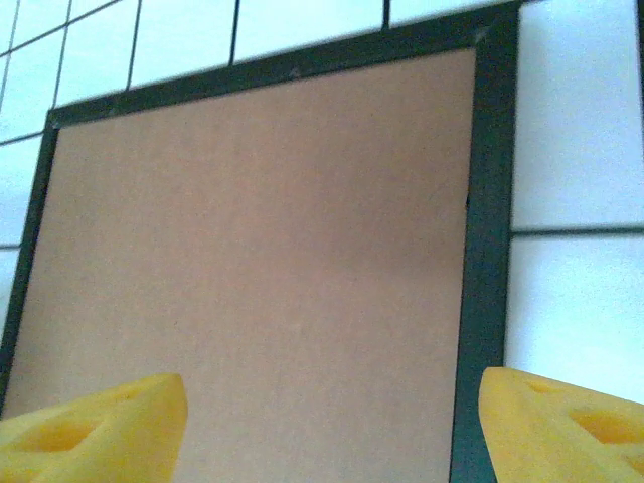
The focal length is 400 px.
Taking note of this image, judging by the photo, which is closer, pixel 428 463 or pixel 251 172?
pixel 428 463

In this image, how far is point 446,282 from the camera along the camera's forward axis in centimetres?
16.3

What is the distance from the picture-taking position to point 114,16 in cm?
31.5

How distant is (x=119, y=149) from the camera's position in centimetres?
28.3

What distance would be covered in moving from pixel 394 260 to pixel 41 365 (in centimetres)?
27.3

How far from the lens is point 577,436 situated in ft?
0.200

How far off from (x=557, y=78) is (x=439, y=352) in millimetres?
118

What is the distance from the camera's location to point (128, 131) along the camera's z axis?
28.2 cm

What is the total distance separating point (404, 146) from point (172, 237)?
14.8 cm

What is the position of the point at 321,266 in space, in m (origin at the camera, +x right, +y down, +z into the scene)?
(0.000, 0.010, 0.191)

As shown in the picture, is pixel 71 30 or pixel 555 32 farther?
pixel 71 30

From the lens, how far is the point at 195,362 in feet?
0.716

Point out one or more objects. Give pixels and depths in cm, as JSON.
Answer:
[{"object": "board", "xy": [262, 262], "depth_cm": 20.8}]

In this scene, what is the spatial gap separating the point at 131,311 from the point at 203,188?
9.2cm

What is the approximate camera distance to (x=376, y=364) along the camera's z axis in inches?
6.74

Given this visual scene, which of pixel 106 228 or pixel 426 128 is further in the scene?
pixel 106 228

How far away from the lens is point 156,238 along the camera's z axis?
249 mm

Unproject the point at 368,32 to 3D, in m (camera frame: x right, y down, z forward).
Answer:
(0.024, -0.107, 0.198)
